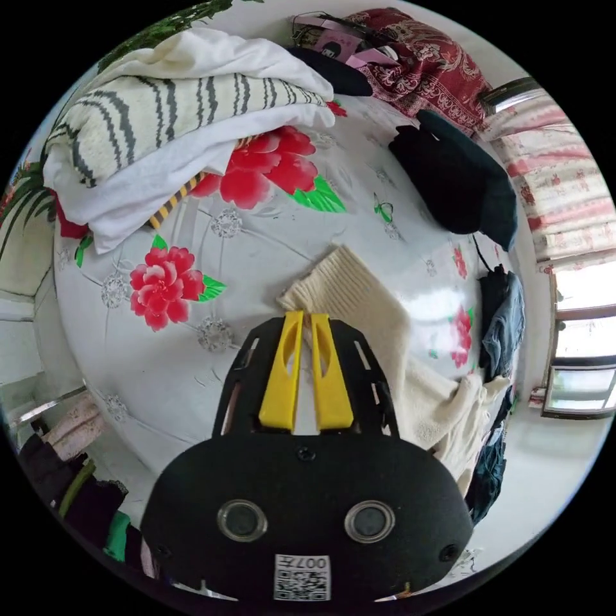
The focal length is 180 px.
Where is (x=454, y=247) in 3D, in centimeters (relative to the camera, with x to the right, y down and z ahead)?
(37.8, -17.1, 36.9)

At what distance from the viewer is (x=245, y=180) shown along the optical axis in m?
0.189

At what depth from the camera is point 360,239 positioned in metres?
0.246

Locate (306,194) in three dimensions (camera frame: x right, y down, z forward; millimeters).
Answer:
(-7, -163, 218)

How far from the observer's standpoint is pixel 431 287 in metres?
0.306

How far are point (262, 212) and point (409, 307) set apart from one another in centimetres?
26.1

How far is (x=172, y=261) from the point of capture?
0.156 m

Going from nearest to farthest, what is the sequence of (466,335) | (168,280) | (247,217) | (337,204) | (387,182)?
(168,280) → (247,217) → (337,204) → (387,182) → (466,335)

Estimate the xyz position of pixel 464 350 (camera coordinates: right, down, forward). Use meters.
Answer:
(0.396, 0.099, 0.361)

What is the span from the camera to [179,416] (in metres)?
0.145

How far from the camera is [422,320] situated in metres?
0.289

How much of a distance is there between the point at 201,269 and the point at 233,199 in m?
0.096

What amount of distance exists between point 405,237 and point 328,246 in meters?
0.170

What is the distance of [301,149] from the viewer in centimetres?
22.1

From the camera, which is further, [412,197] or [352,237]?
[412,197]

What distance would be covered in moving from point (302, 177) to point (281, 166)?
0.035 metres

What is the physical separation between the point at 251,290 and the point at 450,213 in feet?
1.415

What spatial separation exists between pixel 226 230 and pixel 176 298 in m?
0.092

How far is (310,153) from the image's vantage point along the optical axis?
226 millimetres

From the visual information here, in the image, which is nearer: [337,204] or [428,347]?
[337,204]

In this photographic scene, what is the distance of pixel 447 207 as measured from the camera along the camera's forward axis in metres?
0.286

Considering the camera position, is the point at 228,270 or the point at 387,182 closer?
the point at 228,270

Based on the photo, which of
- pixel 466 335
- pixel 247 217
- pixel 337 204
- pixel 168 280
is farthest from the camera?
pixel 466 335
